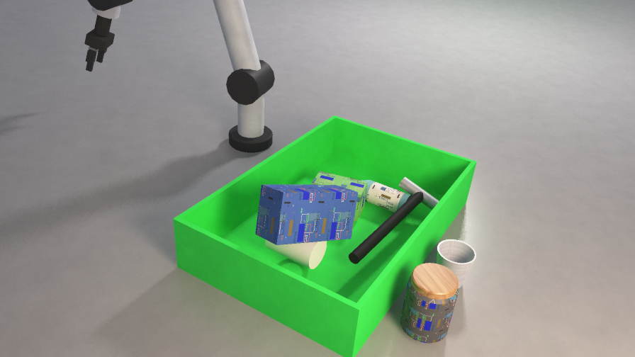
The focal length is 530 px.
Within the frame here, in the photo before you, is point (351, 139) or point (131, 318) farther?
point (351, 139)

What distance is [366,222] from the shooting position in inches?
48.82

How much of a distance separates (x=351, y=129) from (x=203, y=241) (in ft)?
1.934

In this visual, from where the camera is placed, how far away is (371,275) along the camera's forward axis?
3.559 ft

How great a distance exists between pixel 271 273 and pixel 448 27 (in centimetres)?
218.3

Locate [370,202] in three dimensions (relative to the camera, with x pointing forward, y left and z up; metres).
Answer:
(1.296, -0.128, -0.059)

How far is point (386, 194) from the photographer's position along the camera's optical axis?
126.2 centimetres

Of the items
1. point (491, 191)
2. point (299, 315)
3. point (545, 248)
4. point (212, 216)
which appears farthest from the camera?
point (491, 191)

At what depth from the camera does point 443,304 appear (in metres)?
0.893

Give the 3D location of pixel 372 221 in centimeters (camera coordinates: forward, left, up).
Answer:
(124.6, -12.8, -10.0)

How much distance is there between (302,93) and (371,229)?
80.1 cm

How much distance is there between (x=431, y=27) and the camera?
8.962 ft

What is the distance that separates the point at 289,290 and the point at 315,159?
0.566m

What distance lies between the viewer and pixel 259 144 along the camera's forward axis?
4.859ft

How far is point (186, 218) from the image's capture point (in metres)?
1.025

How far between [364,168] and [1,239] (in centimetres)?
87.1

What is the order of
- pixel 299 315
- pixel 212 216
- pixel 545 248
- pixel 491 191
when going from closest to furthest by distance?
pixel 299 315, pixel 212 216, pixel 545 248, pixel 491 191

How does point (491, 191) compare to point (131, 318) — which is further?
point (491, 191)

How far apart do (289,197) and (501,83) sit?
4.787ft

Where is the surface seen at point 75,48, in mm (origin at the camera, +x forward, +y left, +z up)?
(2106, 954, 512)

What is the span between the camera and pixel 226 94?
1.823 meters

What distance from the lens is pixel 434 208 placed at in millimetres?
1099
